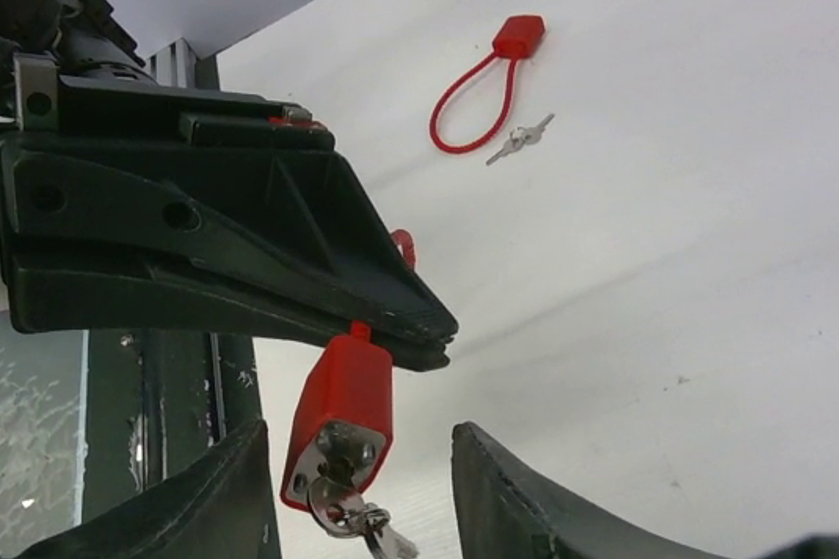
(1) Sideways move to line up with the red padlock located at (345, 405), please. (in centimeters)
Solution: It comes to 0.4 centimetres to the left.
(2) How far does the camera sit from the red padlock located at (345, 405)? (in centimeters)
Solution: The depth is 14.8 centimetres.
